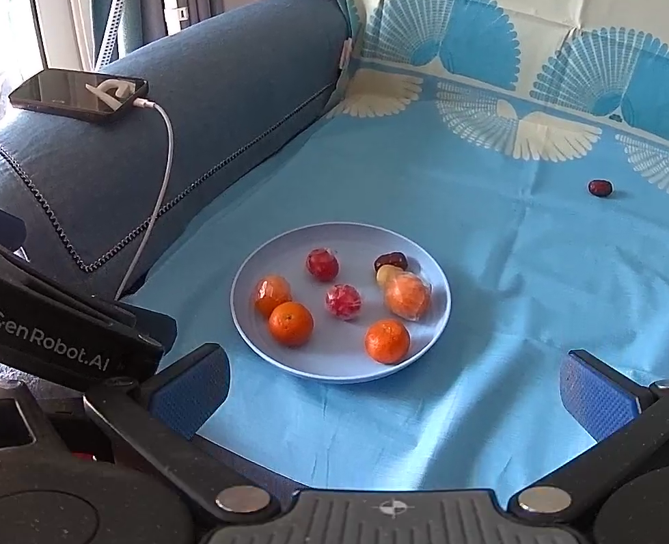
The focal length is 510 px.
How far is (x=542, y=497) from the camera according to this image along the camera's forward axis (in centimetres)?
5.8

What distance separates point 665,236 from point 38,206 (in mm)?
674

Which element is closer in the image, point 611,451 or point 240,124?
point 611,451

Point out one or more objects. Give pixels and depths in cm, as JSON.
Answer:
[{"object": "pale blue plate", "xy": [257, 321], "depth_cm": 45.3}, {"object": "phone", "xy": [77, 95], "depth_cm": 46.4}, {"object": "loose dark date", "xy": [601, 188], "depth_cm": 58.7}]

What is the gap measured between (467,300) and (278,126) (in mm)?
370

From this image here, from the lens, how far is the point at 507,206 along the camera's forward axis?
0.587 metres

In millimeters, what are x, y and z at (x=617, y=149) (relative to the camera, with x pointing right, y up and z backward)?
(419, 179, -663)

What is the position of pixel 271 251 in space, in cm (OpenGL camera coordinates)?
(-6.2, 2.0, -50.6)

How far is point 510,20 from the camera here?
0.683 m

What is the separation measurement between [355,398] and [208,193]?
1.032 feet

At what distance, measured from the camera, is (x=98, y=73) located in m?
0.499

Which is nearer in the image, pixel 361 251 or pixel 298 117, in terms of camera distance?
pixel 361 251

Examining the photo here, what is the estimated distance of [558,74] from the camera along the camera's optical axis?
0.691m

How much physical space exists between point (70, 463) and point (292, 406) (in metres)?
0.348

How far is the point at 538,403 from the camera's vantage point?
385 millimetres

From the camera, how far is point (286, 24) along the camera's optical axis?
695mm

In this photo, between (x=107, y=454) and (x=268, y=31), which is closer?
(x=107, y=454)

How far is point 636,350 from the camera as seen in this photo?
413 mm
